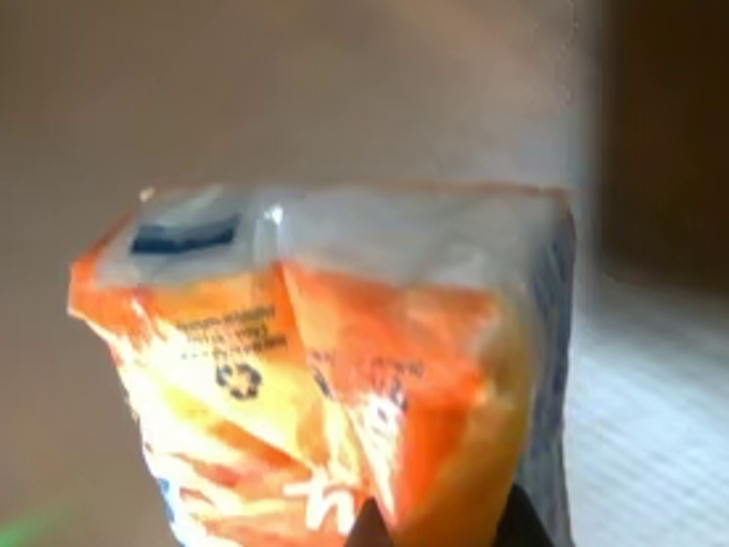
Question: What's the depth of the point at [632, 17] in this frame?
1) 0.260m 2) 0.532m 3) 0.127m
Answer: 3) 0.127m

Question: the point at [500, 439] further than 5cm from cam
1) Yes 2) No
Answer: 1) Yes

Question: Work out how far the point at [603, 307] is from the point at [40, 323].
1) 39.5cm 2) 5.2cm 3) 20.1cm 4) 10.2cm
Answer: 3) 20.1cm

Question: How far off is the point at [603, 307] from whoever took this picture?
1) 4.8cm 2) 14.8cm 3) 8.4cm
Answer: 2) 14.8cm

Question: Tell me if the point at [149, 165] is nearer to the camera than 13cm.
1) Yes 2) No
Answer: 2) No

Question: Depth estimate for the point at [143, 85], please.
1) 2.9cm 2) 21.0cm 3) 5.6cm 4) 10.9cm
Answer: 2) 21.0cm

